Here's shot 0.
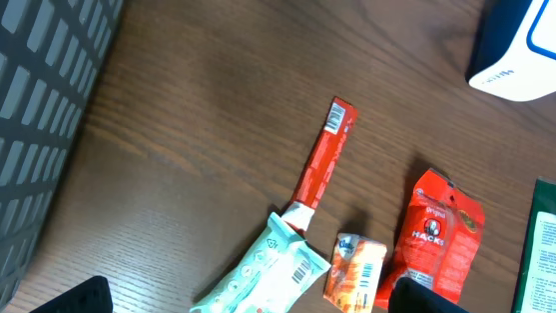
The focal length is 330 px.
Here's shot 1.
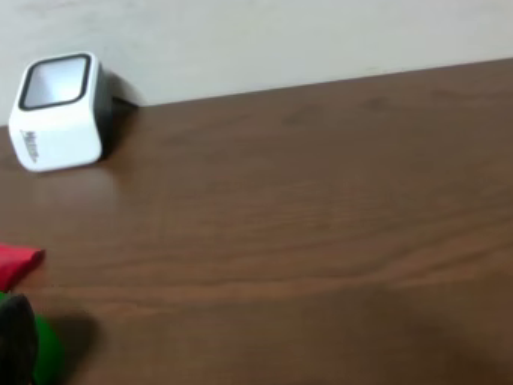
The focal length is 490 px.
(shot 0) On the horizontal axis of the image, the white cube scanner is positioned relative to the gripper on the right.
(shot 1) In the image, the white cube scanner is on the left.
